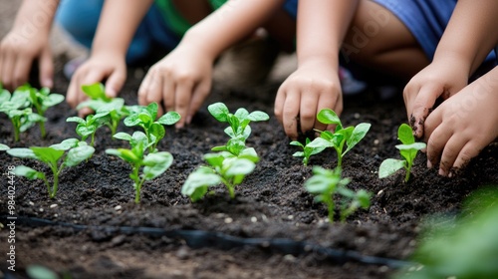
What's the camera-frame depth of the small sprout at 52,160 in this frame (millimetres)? 1341 millimetres
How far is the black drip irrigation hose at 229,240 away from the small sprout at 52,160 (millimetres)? 317 millimetres
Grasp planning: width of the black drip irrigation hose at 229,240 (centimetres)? 1.6 centimetres
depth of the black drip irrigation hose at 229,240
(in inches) 47.0 inches
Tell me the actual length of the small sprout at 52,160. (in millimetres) 119 millimetres
